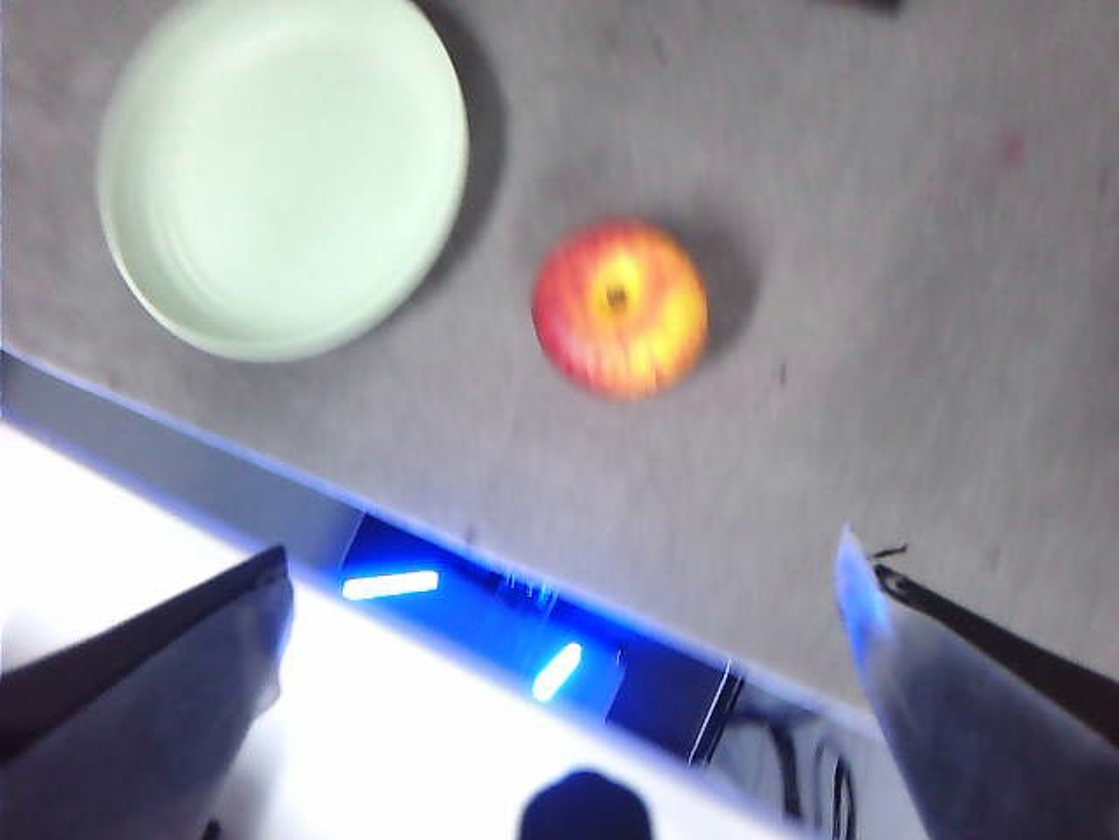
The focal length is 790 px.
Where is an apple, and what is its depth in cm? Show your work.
Position in the image: (619, 298)
Opposite edges: (620, 221), (620, 398)
Size in pixels = 398 − 221 = 177 px
Physical size ≈ 6.9 cm
Distance from the camera = focal length × physical size ÷ size in pixels = 790 × 6.9 ÷ 177 = 30.8 cm
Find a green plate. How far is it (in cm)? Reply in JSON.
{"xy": [282, 165], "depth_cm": 40.7}
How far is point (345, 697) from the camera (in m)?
0.380
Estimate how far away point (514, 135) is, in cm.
38.2
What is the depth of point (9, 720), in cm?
7.4
